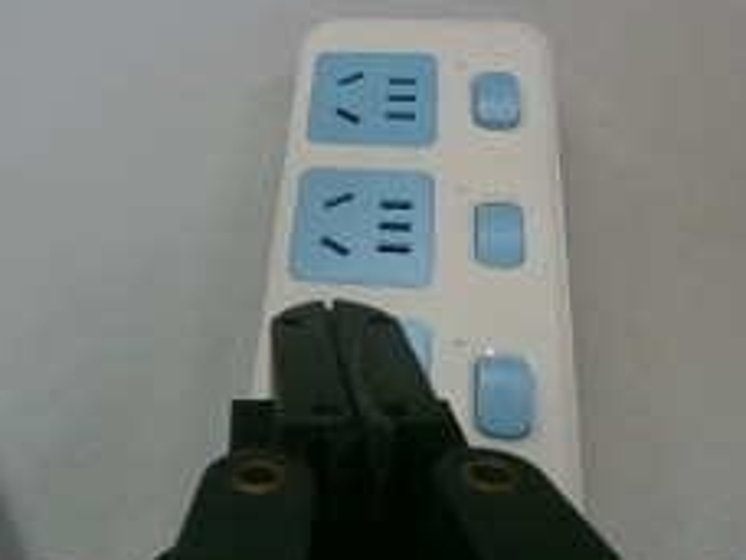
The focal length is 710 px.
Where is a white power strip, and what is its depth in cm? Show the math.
Position in the image: (417, 214)
Endpoints: (273, 263), (564, 263)
Span in pixels = 564 - 273 = 291 px
Physical span ≈ 7.1 cm
Distance = focal length × physical span / span in pixels = 710 × 7.1 / 291 = 17.3 cm
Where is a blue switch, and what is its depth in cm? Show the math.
Position in the image: (498, 371)
Endpoints: (503, 358), (503, 437)
Span in pixels = 437 - 358 = 79 px
Physical span ≈ 1.8 cm
Distance = focal length × physical span / span in pixels = 710 × 1.8 / 79 = 16.2 cm
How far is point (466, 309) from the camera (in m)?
0.17
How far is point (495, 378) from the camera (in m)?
0.16
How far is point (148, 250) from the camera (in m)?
0.22
